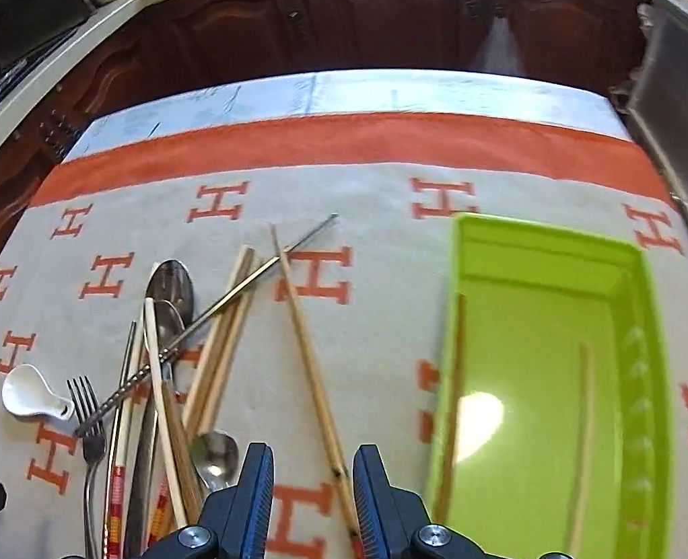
**I need to know: is the spot at pixel 123,509 over 0.083 m from the camera?
A) No
B) Yes**
B

**I need to know: is the spot at pixel 464,304 over 0.51 m from the camera?
A) Yes
B) No**
B

**I need to know: is the spot at pixel 340,266 over 0.1 m from the camera?
A) No
B) Yes**
B

**I need to know: is the spot at pixel 483,177 over 0.1 m from the camera?
A) Yes
B) No**
A

**I need to know: is the spot at pixel 237,15 over 0.4 m from the camera?
A) Yes
B) No**
A

**I need to know: is the spot at pixel 386,280 over 0.6 m from the camera?
A) Yes
B) No**
B

**What's the as-the-crow-flies distance from the spot at pixel 340,266 to the spot at pixel 386,280?
A) 0.031 m
B) 0.054 m
C) 0.094 m**
A

